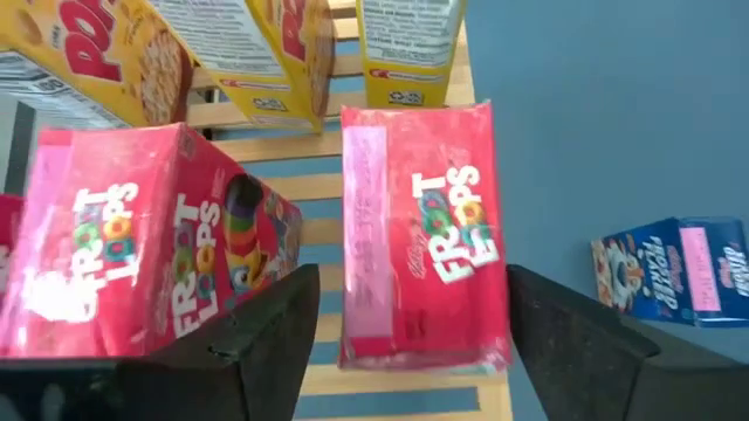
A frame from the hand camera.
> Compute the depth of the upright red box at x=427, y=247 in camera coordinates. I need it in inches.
It's about 3.7 inches away.
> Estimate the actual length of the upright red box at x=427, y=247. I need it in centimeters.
Roughly 6.6 centimeters.
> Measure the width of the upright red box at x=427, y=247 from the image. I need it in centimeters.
About 3.9 centimeters.
